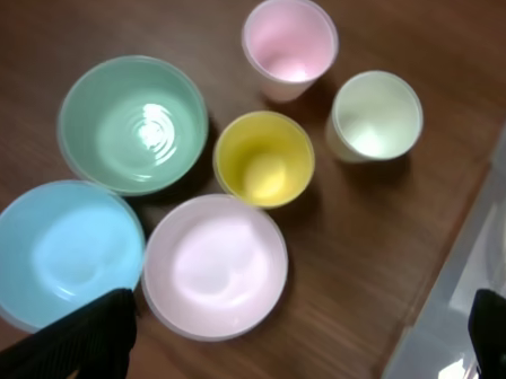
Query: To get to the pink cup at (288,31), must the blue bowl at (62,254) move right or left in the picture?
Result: right
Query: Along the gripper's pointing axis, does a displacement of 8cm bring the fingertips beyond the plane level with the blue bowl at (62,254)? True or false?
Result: false
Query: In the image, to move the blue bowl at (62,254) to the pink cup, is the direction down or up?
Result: up
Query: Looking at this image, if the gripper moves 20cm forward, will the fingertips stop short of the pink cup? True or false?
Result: true
